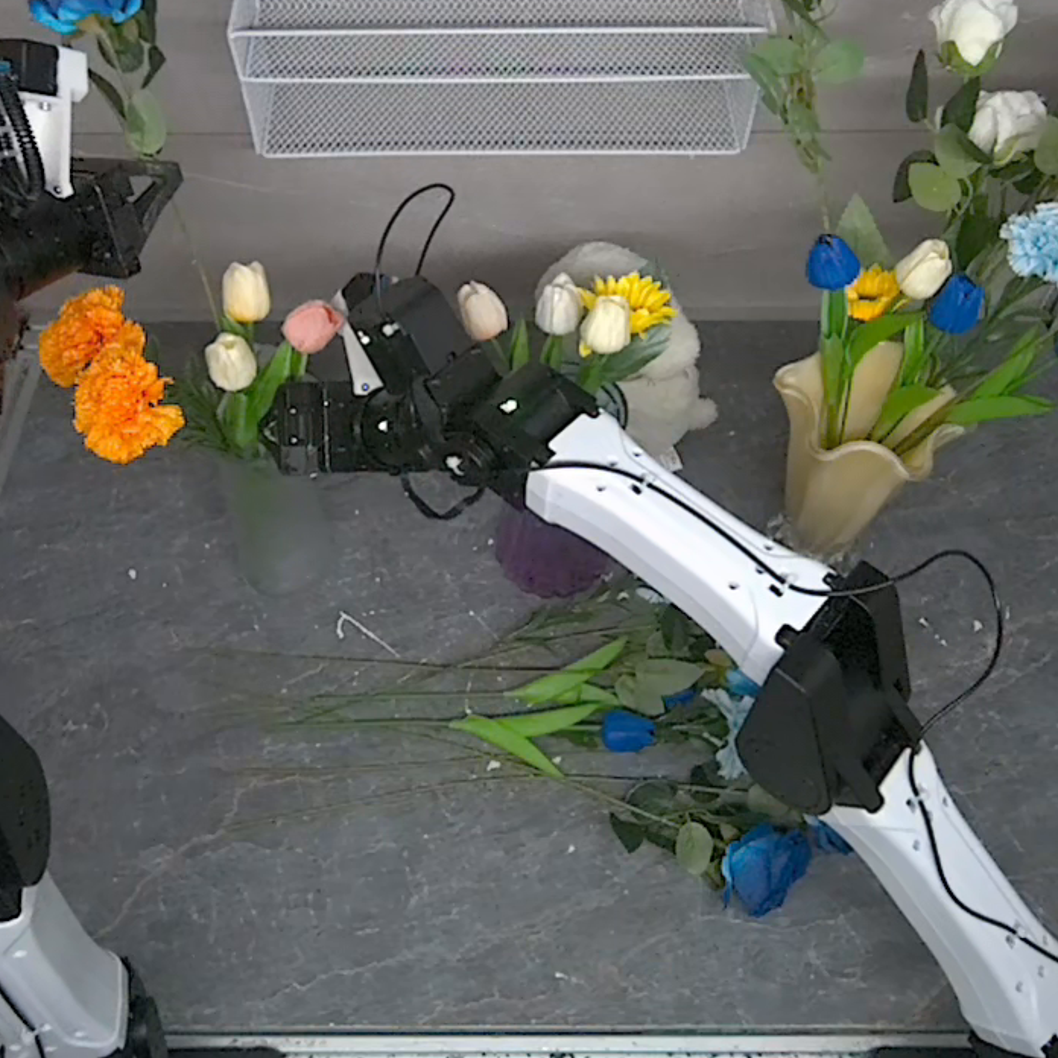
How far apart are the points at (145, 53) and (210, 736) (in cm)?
54.5
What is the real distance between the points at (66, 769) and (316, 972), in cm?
26.7
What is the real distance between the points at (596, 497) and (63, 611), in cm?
59.3
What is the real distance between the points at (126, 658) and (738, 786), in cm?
52.9
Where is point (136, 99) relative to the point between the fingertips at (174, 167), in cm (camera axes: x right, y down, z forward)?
-1.3, -3.6, -4.3
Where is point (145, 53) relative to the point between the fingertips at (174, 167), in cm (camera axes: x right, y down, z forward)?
-0.5, -6.3, -5.2
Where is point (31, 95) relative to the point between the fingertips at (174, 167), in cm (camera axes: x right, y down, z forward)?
-5.4, -1.8, -11.5
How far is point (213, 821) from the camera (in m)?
0.883
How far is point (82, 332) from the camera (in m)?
0.744
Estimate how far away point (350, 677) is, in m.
0.958
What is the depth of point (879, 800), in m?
0.620
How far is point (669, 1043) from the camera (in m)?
0.786
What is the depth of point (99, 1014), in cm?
63.1
